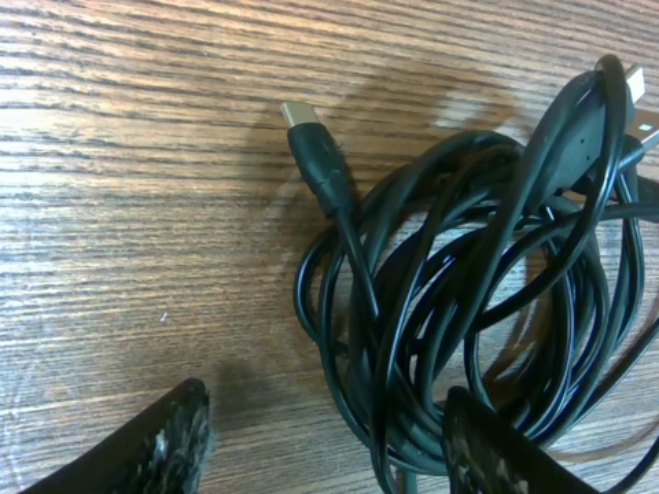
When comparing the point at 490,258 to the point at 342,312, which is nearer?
the point at 490,258

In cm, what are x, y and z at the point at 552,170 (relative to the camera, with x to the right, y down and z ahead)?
(4.5, -1.5, 8.9)

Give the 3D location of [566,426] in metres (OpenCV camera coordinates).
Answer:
(0.075, 0.057, 0.140)

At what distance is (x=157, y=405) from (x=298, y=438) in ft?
0.17

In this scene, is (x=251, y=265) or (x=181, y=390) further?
(x=251, y=265)

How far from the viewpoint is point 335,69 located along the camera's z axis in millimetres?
107

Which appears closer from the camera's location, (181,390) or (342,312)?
(181,390)

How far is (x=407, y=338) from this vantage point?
10.4 centimetres

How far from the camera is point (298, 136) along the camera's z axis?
97mm

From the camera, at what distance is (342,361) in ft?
0.39

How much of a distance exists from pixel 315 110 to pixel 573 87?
56 mm

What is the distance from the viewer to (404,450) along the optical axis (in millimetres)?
110

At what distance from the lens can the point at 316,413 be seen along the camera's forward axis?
119mm

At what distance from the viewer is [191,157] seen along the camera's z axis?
0.10m

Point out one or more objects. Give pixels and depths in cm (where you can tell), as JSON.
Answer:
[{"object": "shiny metal plug", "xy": [644, 121], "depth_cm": 10.2}, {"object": "small dark plug", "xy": [308, 131], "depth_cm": 9.7}, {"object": "cables", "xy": [482, 275]}]

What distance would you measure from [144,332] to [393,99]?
82 millimetres

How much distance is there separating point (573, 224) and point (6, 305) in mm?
124

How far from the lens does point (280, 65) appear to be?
102 mm
